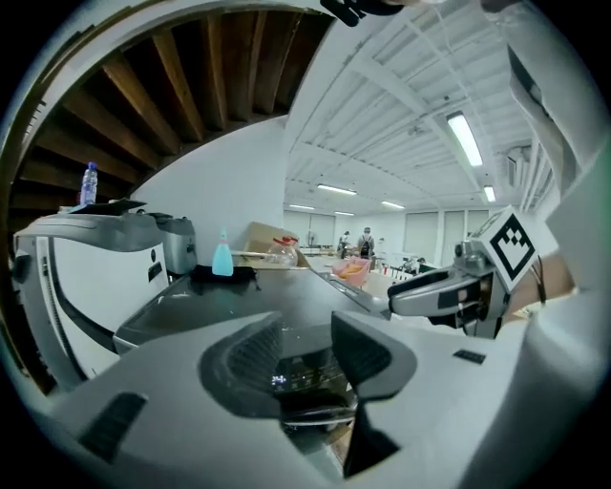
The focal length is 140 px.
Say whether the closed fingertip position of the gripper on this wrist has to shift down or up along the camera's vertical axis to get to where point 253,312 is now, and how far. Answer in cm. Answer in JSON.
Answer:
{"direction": "down", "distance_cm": 11.4}

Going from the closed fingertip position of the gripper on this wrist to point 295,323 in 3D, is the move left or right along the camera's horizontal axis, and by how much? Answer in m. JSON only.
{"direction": "left", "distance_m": 0.032}

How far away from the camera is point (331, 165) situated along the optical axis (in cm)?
296.1

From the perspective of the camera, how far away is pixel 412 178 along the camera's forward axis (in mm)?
2800

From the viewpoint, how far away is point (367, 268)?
286.1cm

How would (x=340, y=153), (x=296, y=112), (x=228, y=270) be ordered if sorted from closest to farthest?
1. (x=228, y=270)
2. (x=296, y=112)
3. (x=340, y=153)

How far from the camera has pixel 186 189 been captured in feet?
3.852

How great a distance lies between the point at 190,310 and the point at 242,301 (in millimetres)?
136

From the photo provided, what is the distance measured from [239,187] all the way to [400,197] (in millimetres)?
4792

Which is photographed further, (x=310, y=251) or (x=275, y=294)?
(x=310, y=251)

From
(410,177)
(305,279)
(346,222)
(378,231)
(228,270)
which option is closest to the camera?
(228,270)

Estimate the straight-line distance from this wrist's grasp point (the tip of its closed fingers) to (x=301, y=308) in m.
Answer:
0.274

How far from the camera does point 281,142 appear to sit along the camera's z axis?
60.64 inches

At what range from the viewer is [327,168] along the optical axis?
10.251ft

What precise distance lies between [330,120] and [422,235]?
4.651 meters

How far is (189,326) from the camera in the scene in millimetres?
215

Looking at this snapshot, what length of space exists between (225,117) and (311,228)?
16.499 feet

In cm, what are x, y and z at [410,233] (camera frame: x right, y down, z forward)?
(365.9, -31.9, 443.8)

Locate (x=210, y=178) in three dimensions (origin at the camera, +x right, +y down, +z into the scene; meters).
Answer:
(-0.995, -0.671, 1.261)

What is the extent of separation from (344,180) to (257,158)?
2.899 meters

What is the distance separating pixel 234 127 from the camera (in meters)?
1.218

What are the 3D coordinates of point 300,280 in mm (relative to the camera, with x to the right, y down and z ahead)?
(-25, 156, 582)

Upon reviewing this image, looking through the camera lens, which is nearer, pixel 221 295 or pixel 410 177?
pixel 221 295

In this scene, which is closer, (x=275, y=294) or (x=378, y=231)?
(x=275, y=294)

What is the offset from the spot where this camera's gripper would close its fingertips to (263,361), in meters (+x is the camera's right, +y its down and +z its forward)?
(-0.039, 0.033, -0.026)

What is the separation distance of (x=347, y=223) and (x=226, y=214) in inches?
196.28

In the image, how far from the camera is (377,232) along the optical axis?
503.1cm
